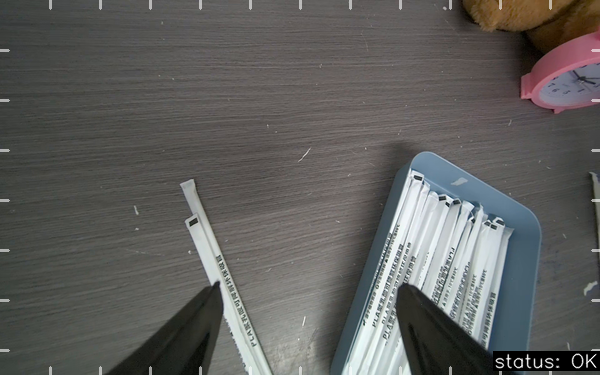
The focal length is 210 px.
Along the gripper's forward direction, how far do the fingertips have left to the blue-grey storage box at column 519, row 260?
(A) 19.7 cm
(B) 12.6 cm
(B)

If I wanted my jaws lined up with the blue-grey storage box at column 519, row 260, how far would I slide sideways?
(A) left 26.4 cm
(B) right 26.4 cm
(B)

